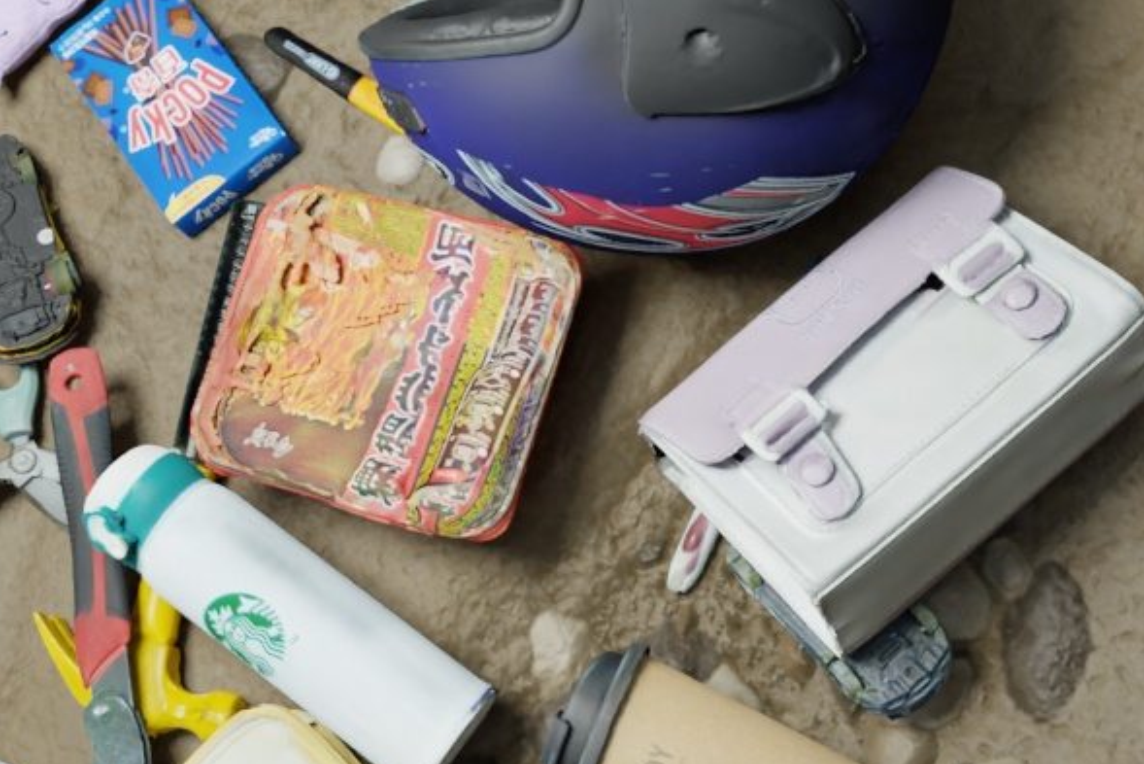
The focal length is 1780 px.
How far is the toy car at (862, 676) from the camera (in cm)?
84.8
